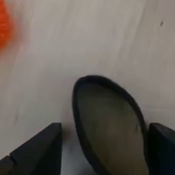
Tell me whether the point at (63, 60) is closer to the camera than the point at (43, 152). Return JSON. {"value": false}
i need the depth for the point at (127, 29)
(Unit: millimetres) Return JSON. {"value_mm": 108}
i need the depth for the point at (150, 5)
(Unit: millimetres) Return JSON. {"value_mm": 108}
Could you estimate how far the point at (11, 138) is from the camera (millimetres)? Return JSON. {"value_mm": 108}
